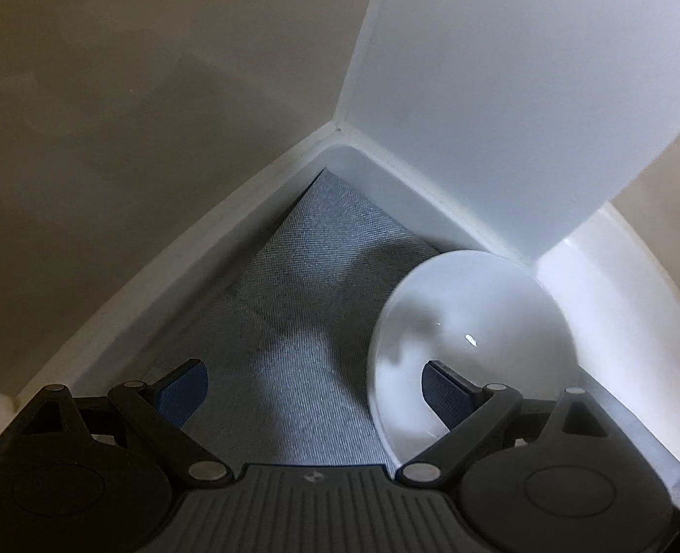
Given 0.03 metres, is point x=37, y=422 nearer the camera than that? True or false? False
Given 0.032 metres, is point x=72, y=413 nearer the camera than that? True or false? False
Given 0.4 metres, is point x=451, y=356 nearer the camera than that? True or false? True
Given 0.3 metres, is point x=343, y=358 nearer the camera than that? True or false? True
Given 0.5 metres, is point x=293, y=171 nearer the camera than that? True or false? True
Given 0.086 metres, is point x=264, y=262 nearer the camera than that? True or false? False
